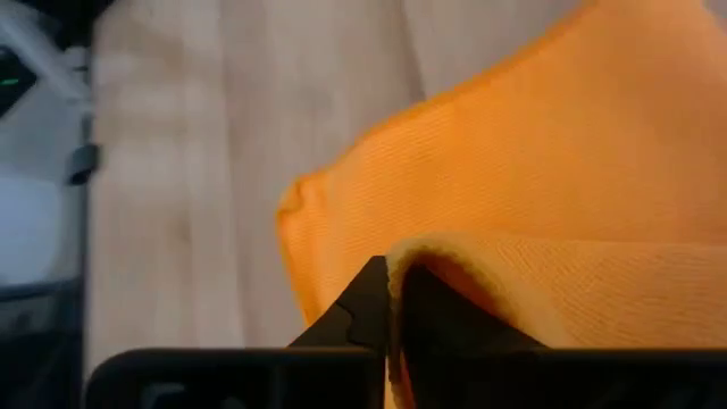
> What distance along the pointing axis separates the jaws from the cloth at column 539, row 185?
About 3.3 centimeters
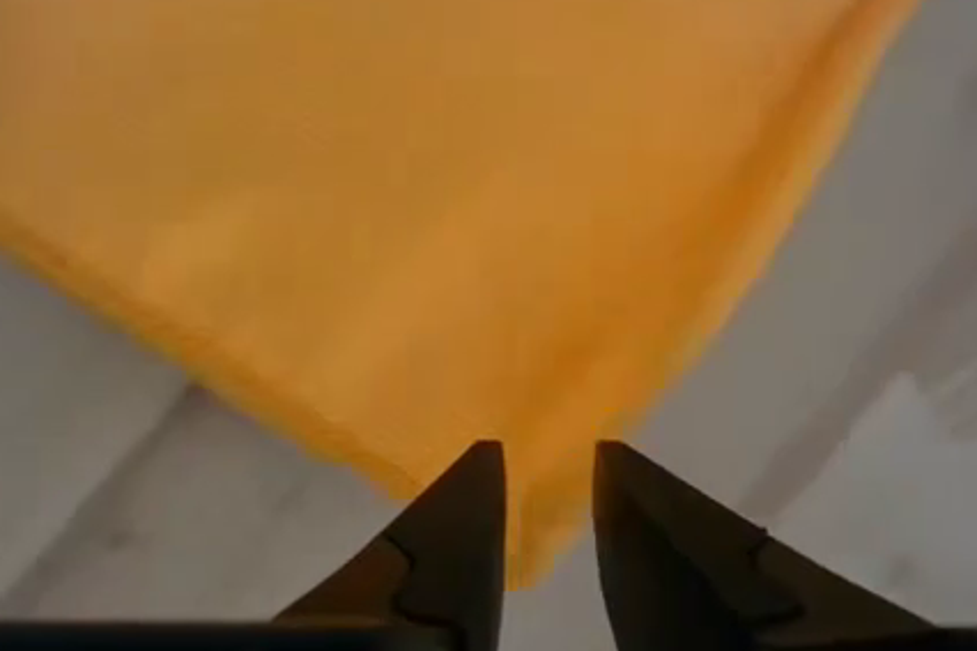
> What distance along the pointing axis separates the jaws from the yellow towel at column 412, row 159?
About 5.6 centimeters
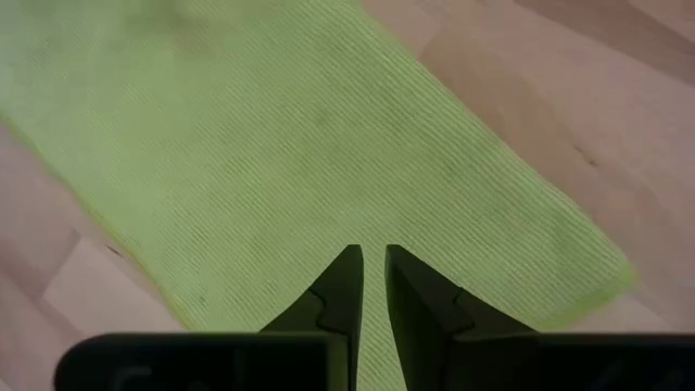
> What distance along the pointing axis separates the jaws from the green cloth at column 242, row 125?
About 7.5 centimeters
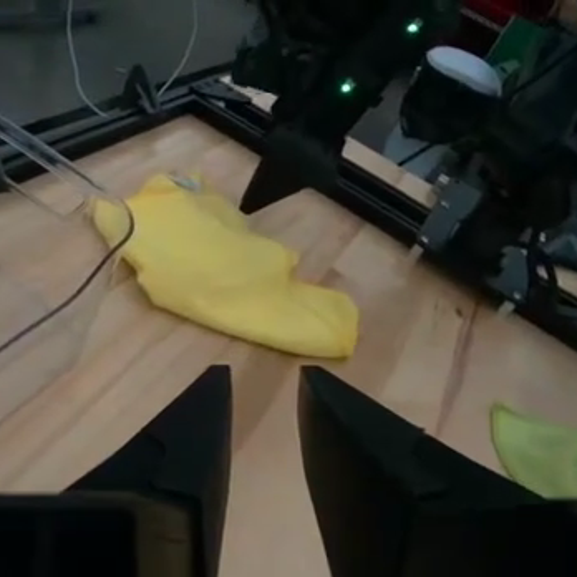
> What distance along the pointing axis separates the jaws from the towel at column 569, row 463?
About 22.4 centimeters
